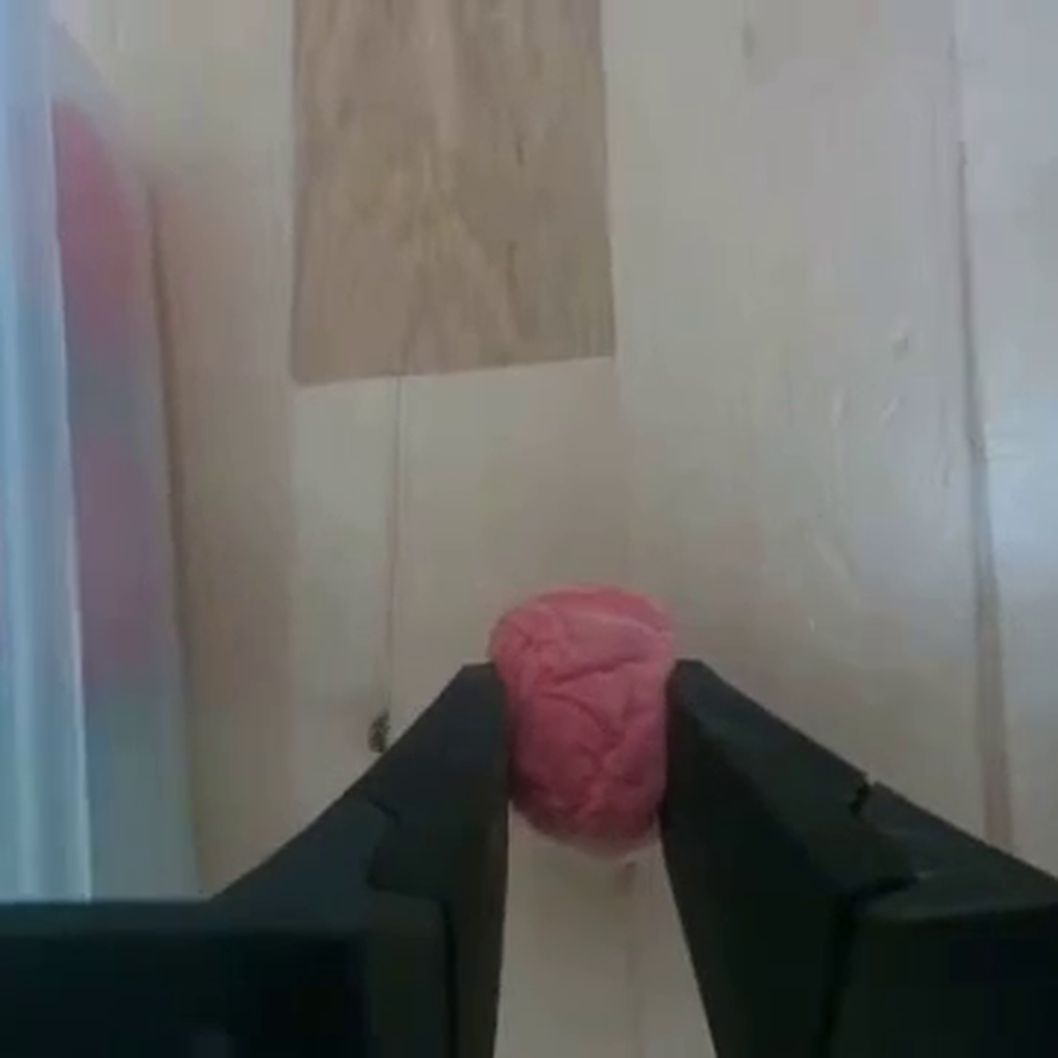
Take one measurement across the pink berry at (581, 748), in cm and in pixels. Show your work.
Physical span ≈ 2.7 cm
Endpoints: (581, 589), (581, 844)
Span in the image = 844 − 589 = 255 px
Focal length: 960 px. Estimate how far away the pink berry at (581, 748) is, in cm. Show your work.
Depth = focal length × physical span / span in the image = 960 × 2.7 / 255 = 10.2 cm
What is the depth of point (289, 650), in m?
0.13
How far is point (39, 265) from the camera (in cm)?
9.1
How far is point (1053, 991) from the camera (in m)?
0.04
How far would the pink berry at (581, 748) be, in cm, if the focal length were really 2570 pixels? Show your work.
Depth = focal length × physical span / span in the image = 2570 × 2.7 / 255 = 27.2 cm
